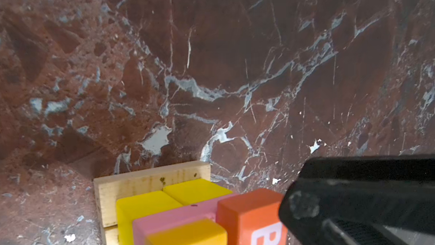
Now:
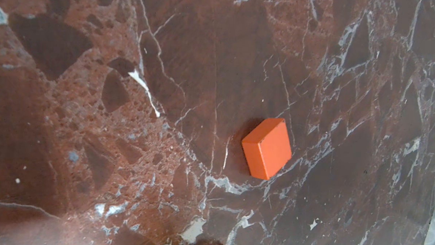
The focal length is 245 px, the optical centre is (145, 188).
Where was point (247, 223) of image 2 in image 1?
[225, 137]
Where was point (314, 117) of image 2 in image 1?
[307, 9]
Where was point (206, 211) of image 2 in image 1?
[170, 117]
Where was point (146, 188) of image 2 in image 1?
[91, 84]
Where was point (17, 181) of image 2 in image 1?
out of view
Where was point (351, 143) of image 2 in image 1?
[362, 47]
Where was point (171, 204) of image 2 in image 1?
[124, 105]
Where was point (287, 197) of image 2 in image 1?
[276, 110]
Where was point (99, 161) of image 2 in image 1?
[26, 46]
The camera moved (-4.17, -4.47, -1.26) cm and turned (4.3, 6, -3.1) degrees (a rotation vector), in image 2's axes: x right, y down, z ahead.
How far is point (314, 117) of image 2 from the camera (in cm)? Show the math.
Match in image 1: (307, 9)
Lens distortion: small, but non-square pixels can throw off triangulation
Estimated depth: about 21.1 cm
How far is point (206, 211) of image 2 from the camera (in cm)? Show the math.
Match in image 1: (170, 117)
Lens distortion: small, but non-square pixels can throw off triangulation
Estimated depth: about 17.3 cm
